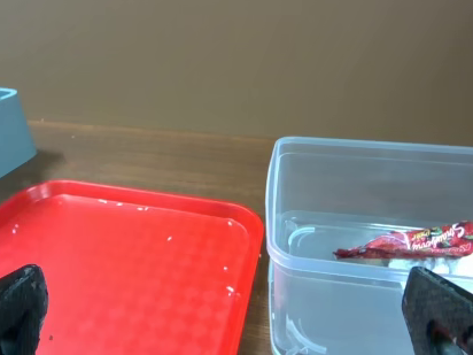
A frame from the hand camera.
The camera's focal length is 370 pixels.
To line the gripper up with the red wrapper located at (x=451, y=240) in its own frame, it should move 21.0 cm right and 15.1 cm down.
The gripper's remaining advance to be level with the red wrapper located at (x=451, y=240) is 20.7 cm.
